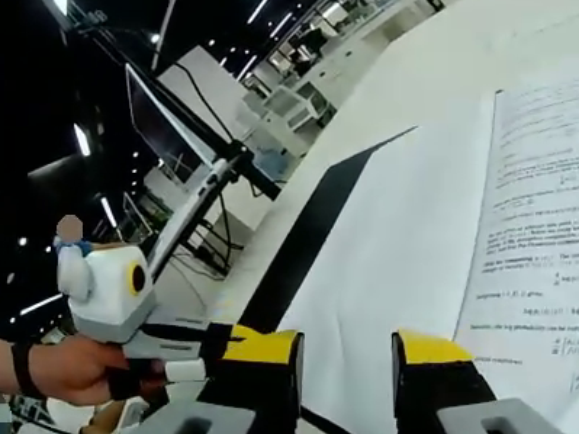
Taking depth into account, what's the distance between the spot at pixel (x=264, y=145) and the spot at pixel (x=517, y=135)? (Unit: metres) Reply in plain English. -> The 3D distance between the spot at pixel (x=264, y=145) and the spot at pixel (x=517, y=135) comes to 4.193 m.
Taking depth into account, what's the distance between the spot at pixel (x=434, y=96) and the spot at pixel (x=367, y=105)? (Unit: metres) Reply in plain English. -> The 3D distance between the spot at pixel (x=434, y=96) and the spot at pixel (x=367, y=105) comes to 0.231 m.
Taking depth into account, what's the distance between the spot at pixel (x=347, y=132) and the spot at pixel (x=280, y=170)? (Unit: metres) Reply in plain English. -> The 3D distance between the spot at pixel (x=347, y=132) and the spot at pixel (x=280, y=170) comes to 3.523 m.
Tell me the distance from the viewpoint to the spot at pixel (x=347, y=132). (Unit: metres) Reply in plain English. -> Seen from the camera, the spot at pixel (x=347, y=132) lies at a depth of 0.539 m.
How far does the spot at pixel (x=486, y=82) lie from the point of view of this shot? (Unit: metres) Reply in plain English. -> The camera is separated from the spot at pixel (x=486, y=82) by 0.264 m.
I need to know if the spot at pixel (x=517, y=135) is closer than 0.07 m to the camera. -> Nope
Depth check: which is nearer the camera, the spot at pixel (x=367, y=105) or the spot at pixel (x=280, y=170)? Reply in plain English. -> For the spot at pixel (x=367, y=105) versus the spot at pixel (x=280, y=170), closer to the camera is the spot at pixel (x=367, y=105).
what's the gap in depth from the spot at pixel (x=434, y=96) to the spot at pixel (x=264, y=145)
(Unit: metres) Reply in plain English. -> Along the viewing axis, the spot at pixel (x=264, y=145) lies beyond the spot at pixel (x=434, y=96) by 3.878 m.
